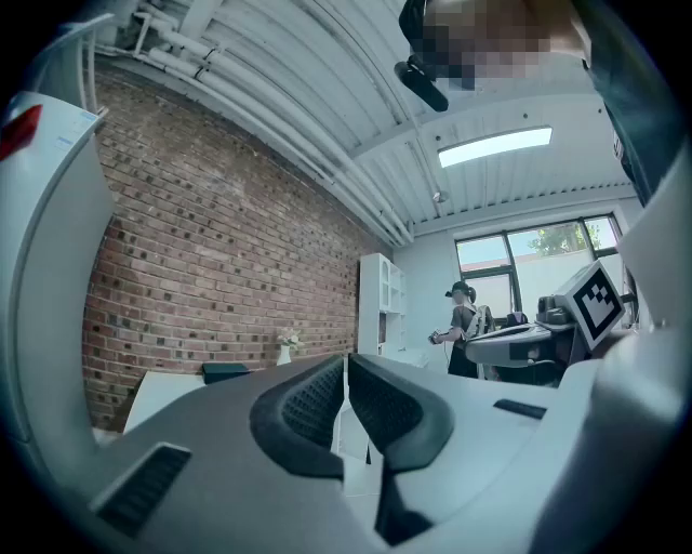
Question: How do the spot at <304, 129> and the spot at <388, 197> compare, which is closer to the camera?
Answer: That would be the spot at <304, 129>.

Question: Which is farther away in this picture, the spot at <456, 280> or the spot at <306, 197>?
Answer: Probably the spot at <456, 280>.

Question: depth from camera for the spot at <288, 246>
[metres]
Answer: 1.33 m or so.

Question: How far away from the viewer does the spot at <277, 168> sit, in metres?
Answer: About 1.31 m.

Question: Does the spot at <396, 135> lie beyond 0.98 m of the camera?
Answer: Yes.

